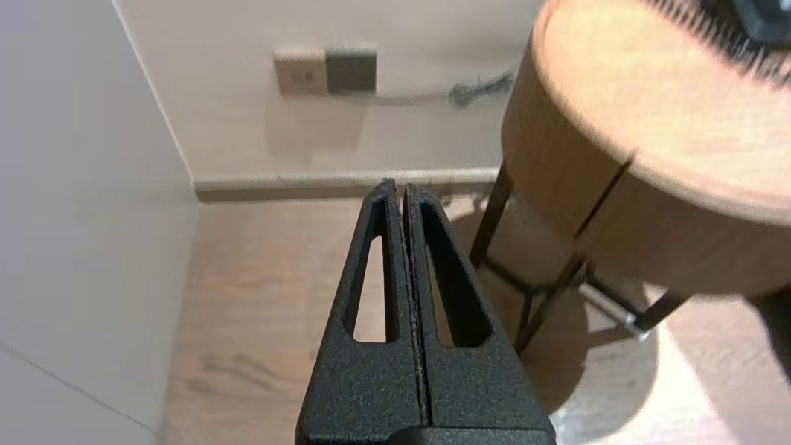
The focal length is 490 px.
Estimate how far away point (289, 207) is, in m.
1.122
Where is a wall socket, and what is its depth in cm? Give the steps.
Position in the image: (318, 71)
Endpoints: (276, 73), (375, 69)
Size in the image = sqrt((375 - 276)^2 + (73 - 69)^2) = 99 px
Actual size ≈ 17.2 cm
Distance from the camera = focal length * actual size / size in the image = 490 * 17.2 / 99 = 85.1 cm
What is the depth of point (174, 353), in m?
0.929
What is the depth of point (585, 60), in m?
0.521
